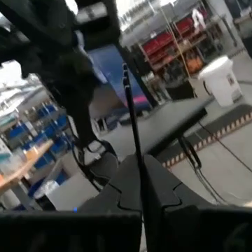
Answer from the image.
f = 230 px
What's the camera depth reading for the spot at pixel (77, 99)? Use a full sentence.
The distance between the lens and the spot at pixel (77, 99) is 0.36 metres.
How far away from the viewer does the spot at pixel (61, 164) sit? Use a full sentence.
The camera depth at the spot at pixel (61, 164) is 2.94 metres.
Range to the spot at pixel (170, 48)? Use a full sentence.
The spot at pixel (170, 48) lies at roughly 5.02 metres from the camera.
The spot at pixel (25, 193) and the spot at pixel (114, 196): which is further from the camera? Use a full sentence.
Of the spot at pixel (25, 193) and the spot at pixel (114, 196), the camera is farther from the spot at pixel (25, 193).
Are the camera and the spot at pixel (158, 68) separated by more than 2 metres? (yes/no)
yes
